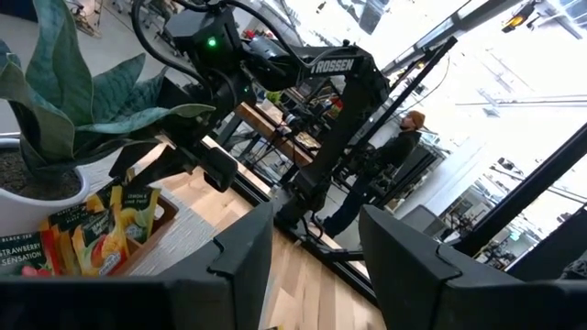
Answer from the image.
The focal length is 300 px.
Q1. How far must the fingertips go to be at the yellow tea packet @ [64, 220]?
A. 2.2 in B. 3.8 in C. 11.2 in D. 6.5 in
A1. C

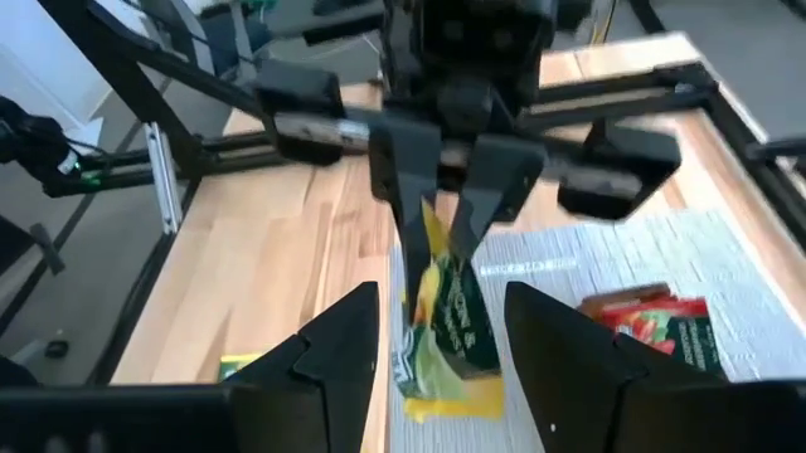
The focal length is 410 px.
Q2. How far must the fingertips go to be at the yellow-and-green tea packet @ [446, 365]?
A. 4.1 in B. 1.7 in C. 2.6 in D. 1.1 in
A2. D

